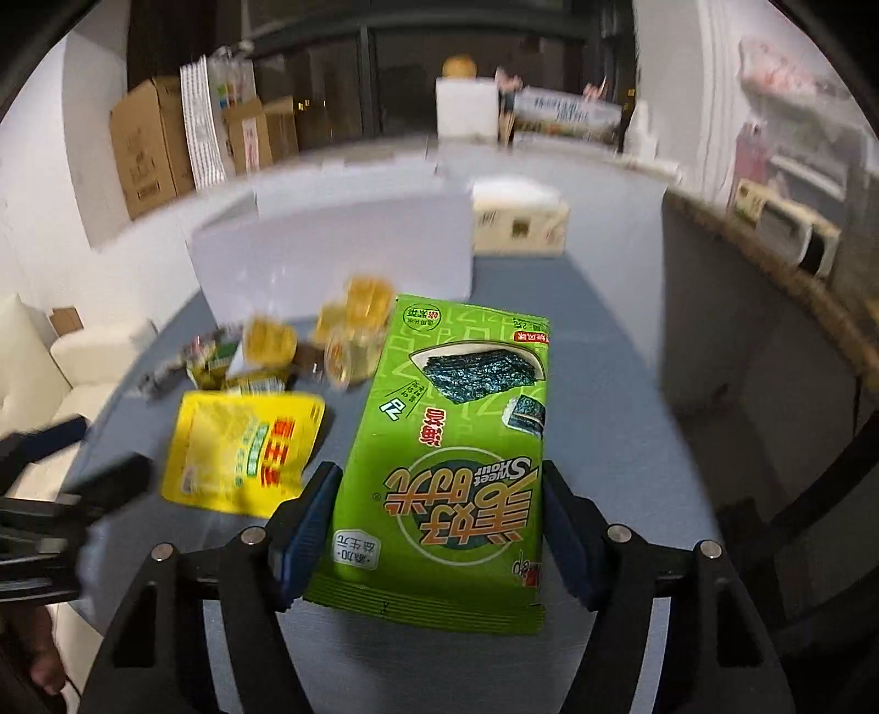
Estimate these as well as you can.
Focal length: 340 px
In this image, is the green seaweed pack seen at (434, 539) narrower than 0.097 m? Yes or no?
Yes.

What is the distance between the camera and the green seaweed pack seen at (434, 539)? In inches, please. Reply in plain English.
From where the picture was taken, the green seaweed pack seen at (434, 539) is about 3.8 in away.

